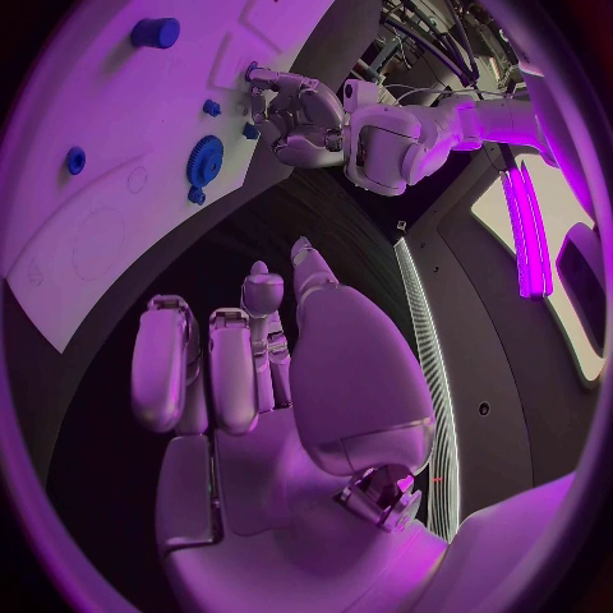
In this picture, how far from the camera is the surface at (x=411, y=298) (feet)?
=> about 6.1 feet
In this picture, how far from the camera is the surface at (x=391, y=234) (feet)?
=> about 8.8 feet
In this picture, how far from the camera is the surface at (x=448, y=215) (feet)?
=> about 6.1 feet
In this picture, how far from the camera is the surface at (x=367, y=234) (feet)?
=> about 6.6 feet
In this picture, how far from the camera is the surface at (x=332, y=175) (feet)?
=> about 8.0 feet
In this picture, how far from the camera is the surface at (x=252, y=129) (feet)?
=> about 0.7 feet
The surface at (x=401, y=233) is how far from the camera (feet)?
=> about 8.7 feet
